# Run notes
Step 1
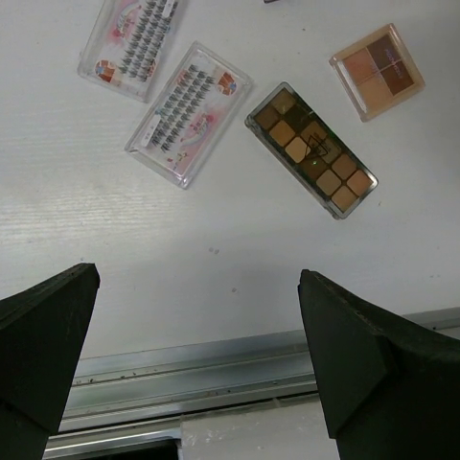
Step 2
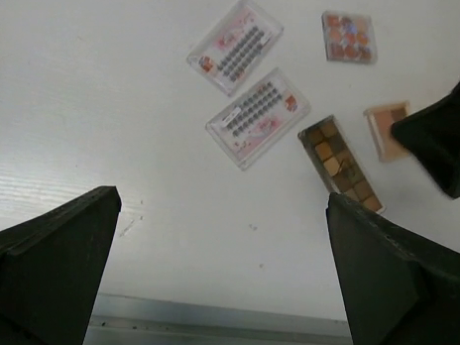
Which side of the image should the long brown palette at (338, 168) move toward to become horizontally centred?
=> left
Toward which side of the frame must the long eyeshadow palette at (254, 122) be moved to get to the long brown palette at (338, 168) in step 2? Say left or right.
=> right
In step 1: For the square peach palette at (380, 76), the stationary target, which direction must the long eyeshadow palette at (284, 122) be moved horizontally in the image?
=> right
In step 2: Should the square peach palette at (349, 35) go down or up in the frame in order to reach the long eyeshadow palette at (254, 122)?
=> down
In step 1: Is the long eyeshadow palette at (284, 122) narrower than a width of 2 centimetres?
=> no
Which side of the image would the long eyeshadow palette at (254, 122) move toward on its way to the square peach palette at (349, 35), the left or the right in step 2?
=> right
